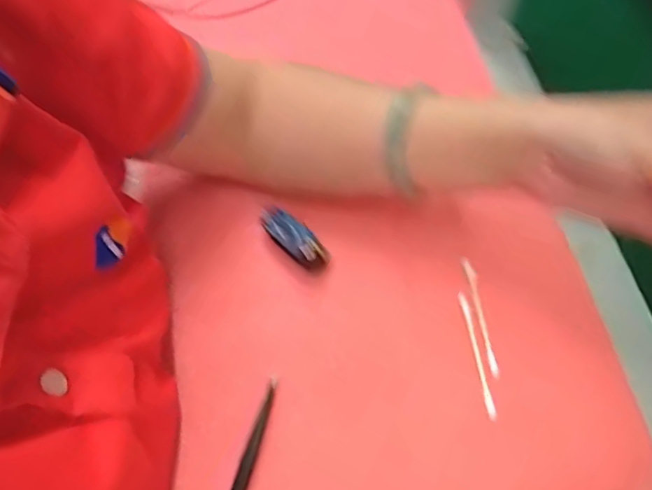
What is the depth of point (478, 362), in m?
0.325
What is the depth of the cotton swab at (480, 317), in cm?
33.9
